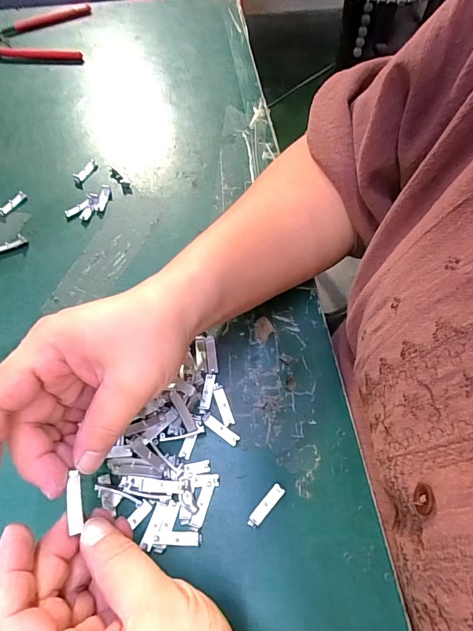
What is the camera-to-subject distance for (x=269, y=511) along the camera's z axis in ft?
0.788

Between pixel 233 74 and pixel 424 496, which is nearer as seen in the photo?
pixel 424 496

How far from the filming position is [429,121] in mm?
212

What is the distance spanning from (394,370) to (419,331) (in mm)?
24

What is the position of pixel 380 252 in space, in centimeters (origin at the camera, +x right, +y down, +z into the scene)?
(8.8, -3.8, 24.4)

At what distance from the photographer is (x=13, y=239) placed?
1.129 feet

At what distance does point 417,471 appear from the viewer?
0.176 meters

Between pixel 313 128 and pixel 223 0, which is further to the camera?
pixel 223 0

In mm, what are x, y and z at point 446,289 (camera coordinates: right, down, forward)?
(94, -12, 179)

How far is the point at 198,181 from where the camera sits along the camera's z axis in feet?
1.246

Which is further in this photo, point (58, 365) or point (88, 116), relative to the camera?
point (88, 116)

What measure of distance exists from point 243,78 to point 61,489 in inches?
17.57

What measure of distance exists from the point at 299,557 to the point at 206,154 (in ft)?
1.144

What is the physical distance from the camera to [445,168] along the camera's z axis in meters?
0.200

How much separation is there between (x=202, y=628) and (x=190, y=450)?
0.108 m

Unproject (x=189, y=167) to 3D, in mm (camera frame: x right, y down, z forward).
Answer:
(-45, -142, 389)

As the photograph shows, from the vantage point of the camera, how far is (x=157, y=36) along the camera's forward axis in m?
0.494

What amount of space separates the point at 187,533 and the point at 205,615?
2.95 inches

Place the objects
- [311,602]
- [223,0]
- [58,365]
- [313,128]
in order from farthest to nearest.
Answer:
1. [223,0]
2. [313,128]
3. [311,602]
4. [58,365]

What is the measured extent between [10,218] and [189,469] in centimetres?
27.1

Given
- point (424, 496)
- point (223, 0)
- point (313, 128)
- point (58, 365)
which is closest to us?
point (424, 496)

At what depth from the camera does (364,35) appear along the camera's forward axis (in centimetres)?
66.1

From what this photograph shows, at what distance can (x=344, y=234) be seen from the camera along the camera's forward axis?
28.5 cm
